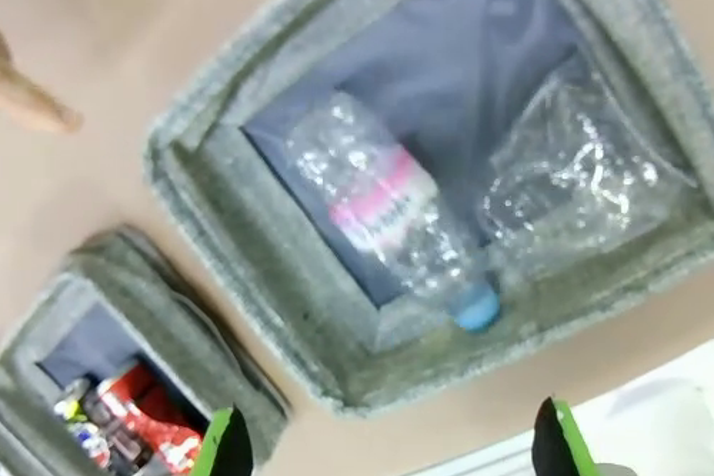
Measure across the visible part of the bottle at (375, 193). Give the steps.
Physical size ≈ 17.1 cm
Edges: (306, 116), (493, 323)
Apparent size = √((493 - 306)² + (323 - 116)²) = 279 px
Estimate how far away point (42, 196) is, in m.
0.409
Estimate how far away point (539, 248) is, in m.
0.322
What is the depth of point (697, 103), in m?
0.201
